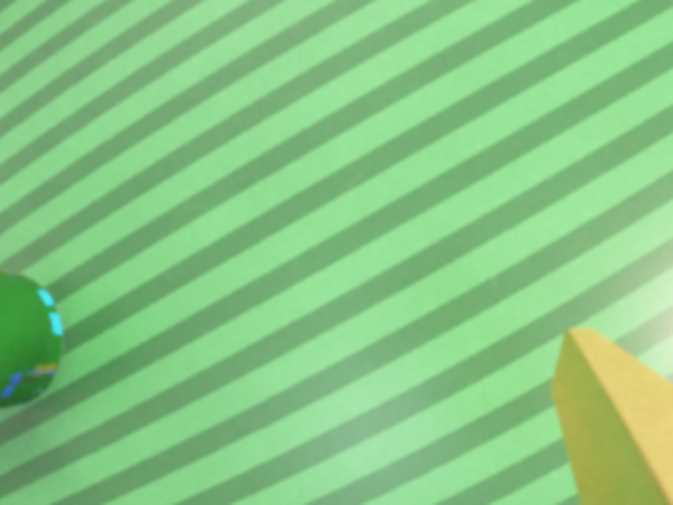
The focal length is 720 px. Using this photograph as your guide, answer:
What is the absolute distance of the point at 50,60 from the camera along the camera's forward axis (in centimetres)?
38.9

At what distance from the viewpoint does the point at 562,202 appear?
1.058ft

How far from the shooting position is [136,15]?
0.380 m

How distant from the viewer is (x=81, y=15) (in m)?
0.388

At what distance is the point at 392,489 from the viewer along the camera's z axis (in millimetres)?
324

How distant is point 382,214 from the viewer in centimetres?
33.9

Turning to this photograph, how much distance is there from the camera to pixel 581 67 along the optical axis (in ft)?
1.073
